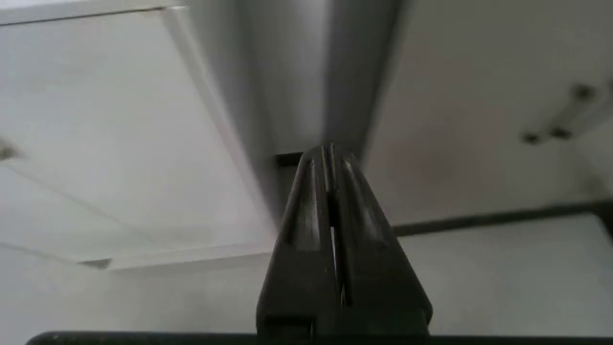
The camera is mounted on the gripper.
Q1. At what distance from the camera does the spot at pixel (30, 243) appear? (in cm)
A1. 72.0

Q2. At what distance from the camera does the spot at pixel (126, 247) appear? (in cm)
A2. 80.6

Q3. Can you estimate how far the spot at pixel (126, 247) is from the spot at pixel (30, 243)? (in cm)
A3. 19.8

